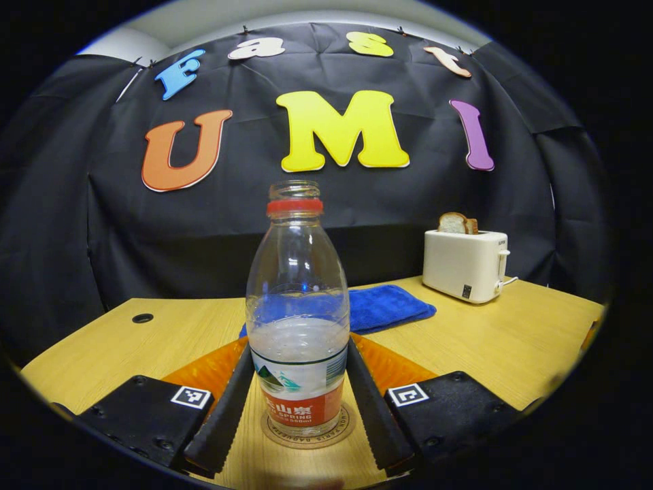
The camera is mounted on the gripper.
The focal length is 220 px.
Let me check the distance from the spot at pixel (153, 250) to the spot at pixel (241, 224). Answer in m. Number only.

0.28

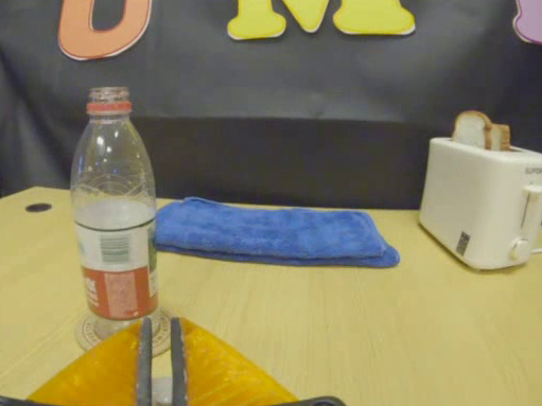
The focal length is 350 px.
Let me check the distance from the spot at pixel (295, 68) to the bottle at (117, 227). Answer in m. Number only.

0.50

